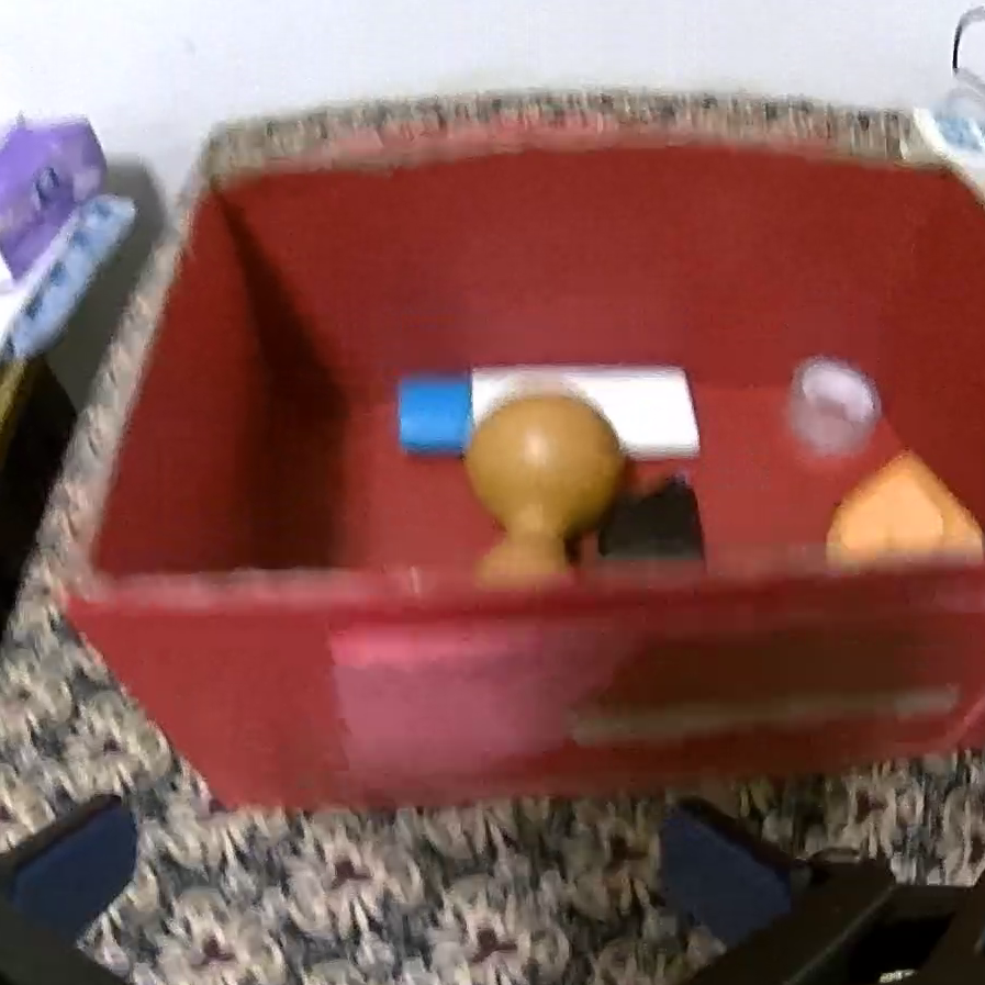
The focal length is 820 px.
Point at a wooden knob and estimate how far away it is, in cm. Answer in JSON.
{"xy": [546, 461], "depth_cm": 27.1}
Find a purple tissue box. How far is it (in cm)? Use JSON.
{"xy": [9, 209], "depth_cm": 46.0}
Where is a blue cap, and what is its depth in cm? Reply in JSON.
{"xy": [429, 402], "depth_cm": 32.8}
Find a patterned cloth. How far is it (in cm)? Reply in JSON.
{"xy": [496, 913], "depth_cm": 24.2}
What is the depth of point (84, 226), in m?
0.526
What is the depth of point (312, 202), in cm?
27.1
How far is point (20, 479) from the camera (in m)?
0.551
